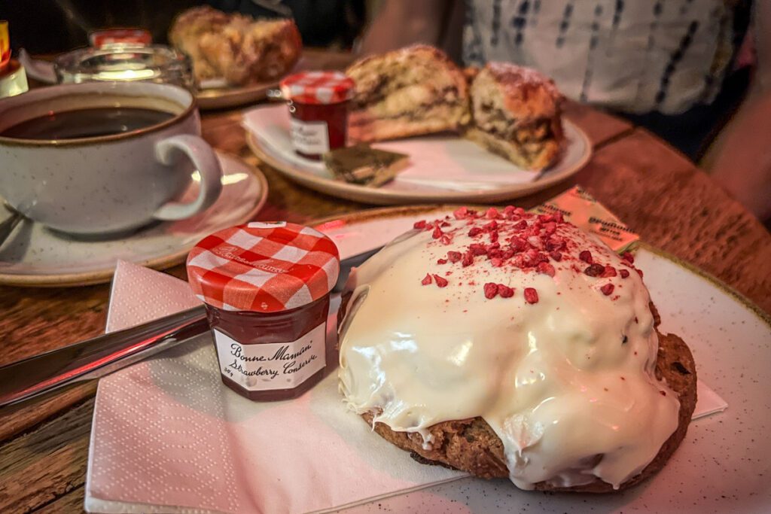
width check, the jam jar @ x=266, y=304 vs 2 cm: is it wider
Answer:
Yes.
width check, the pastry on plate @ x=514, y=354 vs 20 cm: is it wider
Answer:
No.
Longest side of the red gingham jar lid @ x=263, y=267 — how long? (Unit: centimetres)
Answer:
4.6 cm.
